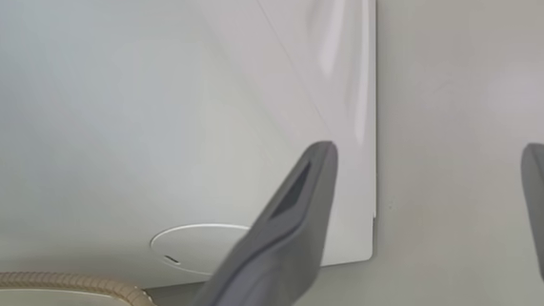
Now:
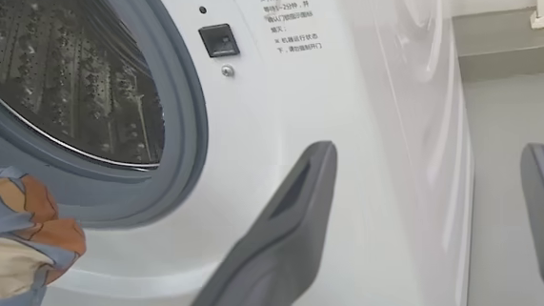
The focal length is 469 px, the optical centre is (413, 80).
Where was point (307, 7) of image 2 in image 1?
out of view
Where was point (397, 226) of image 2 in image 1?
[189, 24]
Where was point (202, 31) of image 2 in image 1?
out of view
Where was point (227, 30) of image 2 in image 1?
out of view
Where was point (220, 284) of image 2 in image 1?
on the gripper
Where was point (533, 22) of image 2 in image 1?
out of view
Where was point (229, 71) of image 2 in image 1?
out of view
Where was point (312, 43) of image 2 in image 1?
out of view
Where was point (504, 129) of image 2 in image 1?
out of view
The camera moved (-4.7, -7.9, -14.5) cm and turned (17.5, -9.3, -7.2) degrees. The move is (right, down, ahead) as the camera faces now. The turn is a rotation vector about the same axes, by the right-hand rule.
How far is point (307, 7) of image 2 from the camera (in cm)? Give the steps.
In image 1: out of view, so can't triangulate
Estimated depth ≈ 26.3 cm
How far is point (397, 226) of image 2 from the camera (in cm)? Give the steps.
In image 1: (189, 24)
Lens distortion: small
Without the rotation = (189, 24) rotated by (-17.5, 9.3, 7.2) degrees = (276, 146)
Disparity in x = 276 - 397 = -121 px
Pixels from centre = 276 - 413 = -137 px
Depth = (focal length · move right - pixels from centre · move ahead) / disparity = (469 · (-4.7) - (-137) · (-14.5)) / (-121) = (-2204.3 - 1986.5) / (-121) = -4190.8 / (-121) = 34.6 cm
